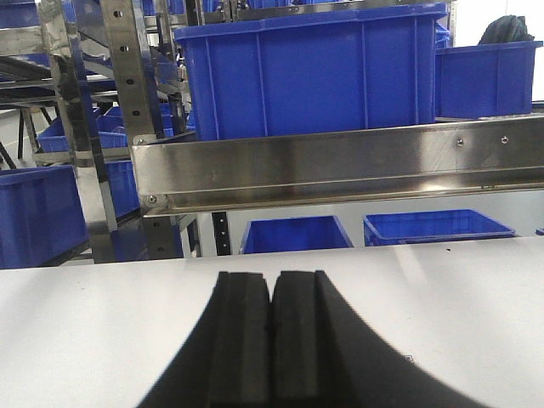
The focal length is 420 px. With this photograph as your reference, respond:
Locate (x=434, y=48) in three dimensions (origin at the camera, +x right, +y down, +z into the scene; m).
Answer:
(0.214, -0.185, 0.553)

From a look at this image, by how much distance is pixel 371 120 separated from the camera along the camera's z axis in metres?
0.558

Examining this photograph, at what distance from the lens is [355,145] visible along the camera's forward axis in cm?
55.5

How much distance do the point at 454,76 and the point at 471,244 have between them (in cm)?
64.5

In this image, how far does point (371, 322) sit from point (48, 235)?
0.630m

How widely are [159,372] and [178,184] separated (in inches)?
10.22

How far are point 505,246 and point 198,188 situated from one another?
41.4 cm

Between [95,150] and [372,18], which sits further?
[95,150]

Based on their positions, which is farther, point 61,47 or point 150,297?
point 61,47

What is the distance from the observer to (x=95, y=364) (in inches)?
15.94

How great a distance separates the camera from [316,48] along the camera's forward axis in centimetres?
53.8

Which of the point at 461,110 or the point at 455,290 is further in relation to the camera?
the point at 461,110

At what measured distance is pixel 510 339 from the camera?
1.304 ft

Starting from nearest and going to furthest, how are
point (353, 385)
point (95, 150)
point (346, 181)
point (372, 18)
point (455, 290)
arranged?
1. point (353, 385)
2. point (455, 290)
3. point (372, 18)
4. point (346, 181)
5. point (95, 150)

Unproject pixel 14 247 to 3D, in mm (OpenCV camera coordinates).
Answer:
(-427, 95, 707)

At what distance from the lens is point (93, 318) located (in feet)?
1.557

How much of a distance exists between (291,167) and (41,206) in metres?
0.493

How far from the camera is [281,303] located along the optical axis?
9.9 centimetres

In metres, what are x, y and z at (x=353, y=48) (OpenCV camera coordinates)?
(0.104, -0.182, 0.537)

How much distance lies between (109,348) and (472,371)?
1.119 ft

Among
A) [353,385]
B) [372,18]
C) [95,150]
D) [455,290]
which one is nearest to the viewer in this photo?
[353,385]

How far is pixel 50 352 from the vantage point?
42.5 centimetres

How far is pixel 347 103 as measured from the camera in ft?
1.813
